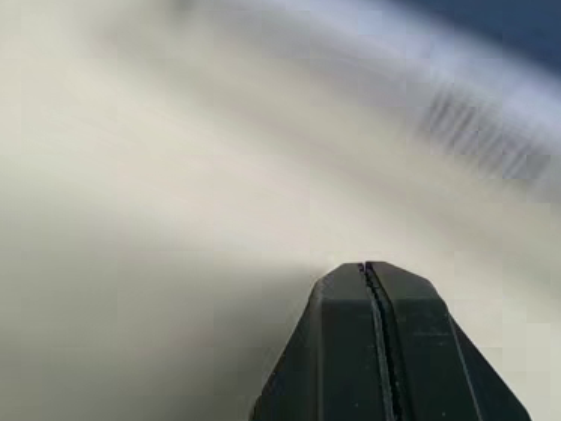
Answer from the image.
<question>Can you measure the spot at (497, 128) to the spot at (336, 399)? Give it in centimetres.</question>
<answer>Close to 6.2 cm.</answer>
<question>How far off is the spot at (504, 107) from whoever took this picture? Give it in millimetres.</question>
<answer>99 mm from the camera.</answer>
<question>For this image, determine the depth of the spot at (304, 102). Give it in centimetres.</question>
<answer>I'd say 11.7 cm.</answer>
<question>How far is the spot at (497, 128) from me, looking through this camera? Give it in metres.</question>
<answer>Approximately 0.102 m.</answer>
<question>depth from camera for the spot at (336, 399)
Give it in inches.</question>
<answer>Roughly 2.4 in from the viewpoint.</answer>
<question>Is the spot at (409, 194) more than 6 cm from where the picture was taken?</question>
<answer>yes</answer>
